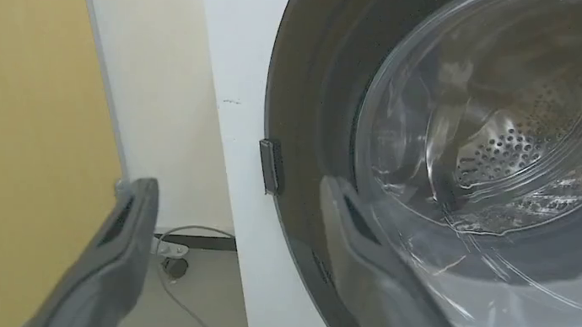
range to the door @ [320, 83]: 15.9 inches
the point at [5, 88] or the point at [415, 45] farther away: The point at [5, 88]
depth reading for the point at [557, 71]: 16.4 inches
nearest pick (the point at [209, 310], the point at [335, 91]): The point at [335, 91]
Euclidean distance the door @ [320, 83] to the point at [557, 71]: 9.0 inches
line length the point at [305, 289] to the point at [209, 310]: 20.6 inches
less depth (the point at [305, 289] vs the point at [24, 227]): The point at [305, 289]
